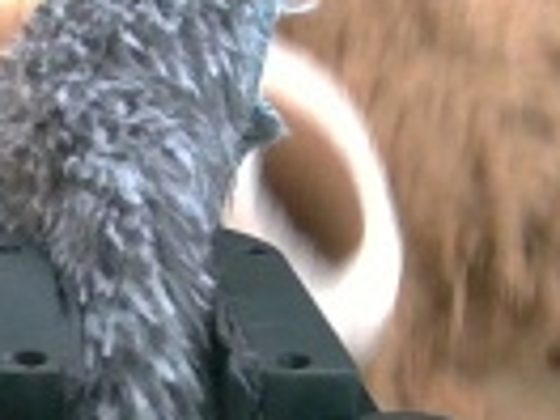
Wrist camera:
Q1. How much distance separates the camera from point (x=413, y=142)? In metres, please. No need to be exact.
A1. 0.24 metres

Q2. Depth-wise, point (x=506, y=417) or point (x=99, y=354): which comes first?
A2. point (x=99, y=354)

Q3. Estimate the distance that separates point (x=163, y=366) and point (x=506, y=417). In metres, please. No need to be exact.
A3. 0.23 metres

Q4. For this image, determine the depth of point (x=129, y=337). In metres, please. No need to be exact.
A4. 0.09 metres

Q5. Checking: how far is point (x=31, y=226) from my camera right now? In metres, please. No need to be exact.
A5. 0.11 metres

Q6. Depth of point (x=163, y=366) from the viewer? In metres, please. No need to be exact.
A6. 0.09 metres

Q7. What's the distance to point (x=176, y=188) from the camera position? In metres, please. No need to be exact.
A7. 0.10 metres

